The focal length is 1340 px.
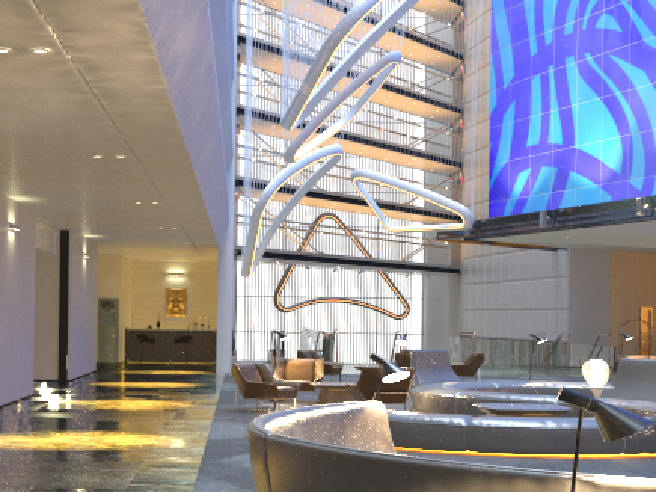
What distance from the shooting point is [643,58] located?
37.9 meters

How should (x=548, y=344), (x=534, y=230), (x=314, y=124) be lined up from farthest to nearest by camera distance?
(x=548, y=344) → (x=534, y=230) → (x=314, y=124)

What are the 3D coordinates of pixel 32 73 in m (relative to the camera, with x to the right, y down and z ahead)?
(-2.38, -1.39, 10.73)

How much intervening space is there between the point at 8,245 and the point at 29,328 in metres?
2.73

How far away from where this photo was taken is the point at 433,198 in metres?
42.8

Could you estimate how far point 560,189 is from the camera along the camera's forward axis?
41.8m

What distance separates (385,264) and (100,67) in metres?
48.2

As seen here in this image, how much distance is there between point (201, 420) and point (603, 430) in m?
15.2

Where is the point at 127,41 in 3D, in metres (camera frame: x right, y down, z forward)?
(-1.42, -1.44, 9.49)

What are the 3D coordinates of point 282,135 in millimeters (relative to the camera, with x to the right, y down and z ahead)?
(-1840, -4449, 54130)

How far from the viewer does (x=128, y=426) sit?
18130 millimetres

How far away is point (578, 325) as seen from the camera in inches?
1999

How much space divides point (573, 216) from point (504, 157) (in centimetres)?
756

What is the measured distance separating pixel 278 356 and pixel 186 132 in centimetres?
2934

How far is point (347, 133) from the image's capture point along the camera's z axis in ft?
182

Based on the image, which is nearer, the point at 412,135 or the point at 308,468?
the point at 308,468

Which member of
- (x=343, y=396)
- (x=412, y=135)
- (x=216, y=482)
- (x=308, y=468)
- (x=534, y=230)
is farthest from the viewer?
(x=412, y=135)

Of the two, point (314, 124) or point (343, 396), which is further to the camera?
point (314, 124)

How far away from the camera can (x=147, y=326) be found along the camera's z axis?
47.0 metres

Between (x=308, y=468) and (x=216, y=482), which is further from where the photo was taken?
(x=216, y=482)

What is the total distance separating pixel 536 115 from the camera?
4339cm

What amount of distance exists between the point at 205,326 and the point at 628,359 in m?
29.1

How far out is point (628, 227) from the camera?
3875cm
